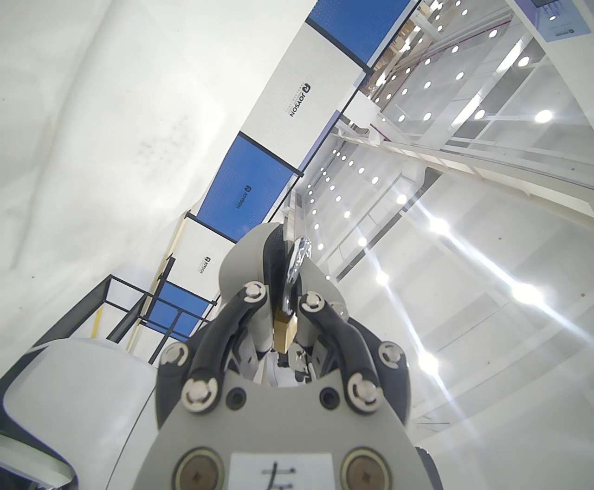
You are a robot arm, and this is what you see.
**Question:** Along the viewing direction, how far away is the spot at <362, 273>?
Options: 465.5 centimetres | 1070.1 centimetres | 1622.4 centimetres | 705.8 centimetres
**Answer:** 1070.1 centimetres

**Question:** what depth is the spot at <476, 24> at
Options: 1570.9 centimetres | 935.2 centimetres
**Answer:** 935.2 centimetres

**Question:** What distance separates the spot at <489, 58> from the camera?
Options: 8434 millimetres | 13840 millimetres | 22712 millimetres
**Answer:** 8434 millimetres

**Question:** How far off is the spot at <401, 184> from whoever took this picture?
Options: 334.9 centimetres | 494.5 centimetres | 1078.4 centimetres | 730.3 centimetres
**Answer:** 1078.4 centimetres

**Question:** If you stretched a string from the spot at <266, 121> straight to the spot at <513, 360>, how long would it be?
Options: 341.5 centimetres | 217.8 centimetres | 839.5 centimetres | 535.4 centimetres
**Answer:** 839.5 centimetres

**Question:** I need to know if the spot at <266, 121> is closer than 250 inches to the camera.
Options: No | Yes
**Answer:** Yes

